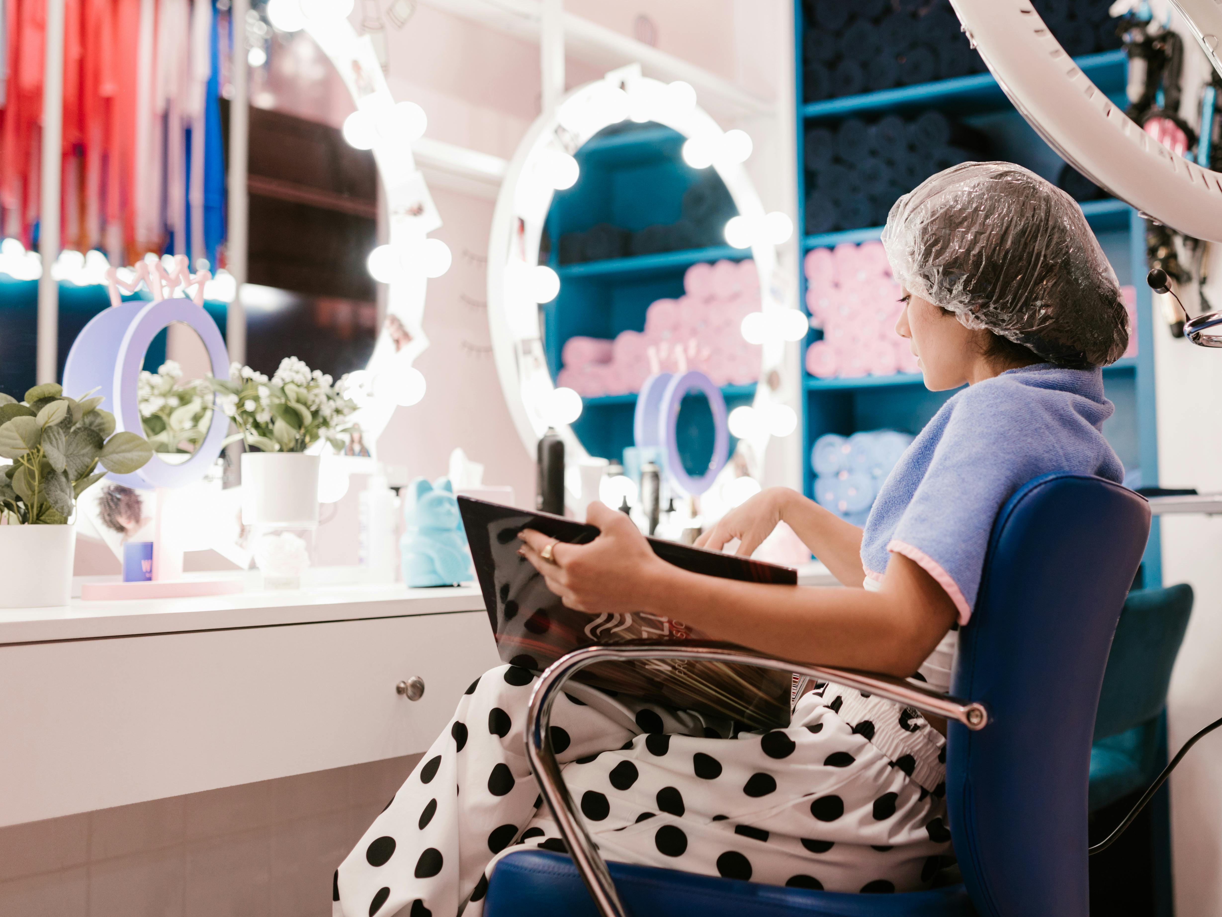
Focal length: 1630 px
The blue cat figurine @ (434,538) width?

Maybe 9 centimeters.

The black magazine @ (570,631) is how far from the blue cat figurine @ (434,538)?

I'd say 74 centimeters.

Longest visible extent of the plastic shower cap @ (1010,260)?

Estimated 28 centimeters.

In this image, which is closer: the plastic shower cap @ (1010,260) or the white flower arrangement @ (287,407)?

Going with the plastic shower cap.

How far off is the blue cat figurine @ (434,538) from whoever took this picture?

That's 239 centimeters.

